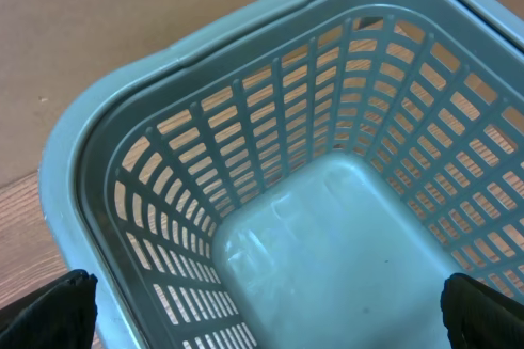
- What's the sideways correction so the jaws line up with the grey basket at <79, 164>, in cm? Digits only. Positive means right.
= -10.0
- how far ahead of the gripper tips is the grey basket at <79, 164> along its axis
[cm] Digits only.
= 8.5
